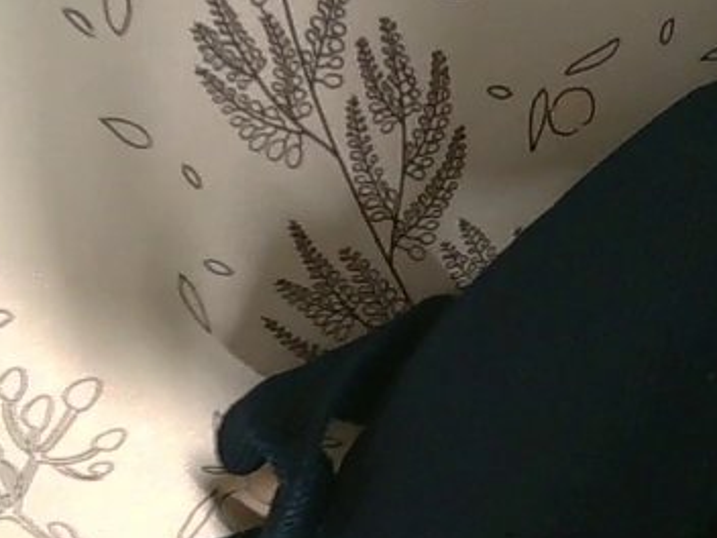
Depth to pixel (390, 318), please. (in centimetres)

11.0

Which is closer to the camera if you compare pixel (585, 418) and pixel (70, 217)?

pixel (585, 418)

Could you figure out which of pixel (646, 469) and pixel (400, 49) is farther away?

pixel (400, 49)

So how much further back is pixel (196, 325) than pixel (658, 534), then, in centimetres?

4.2

Can you measure pixel (390, 318) to pixel (585, 418), in centimetres?

4.6

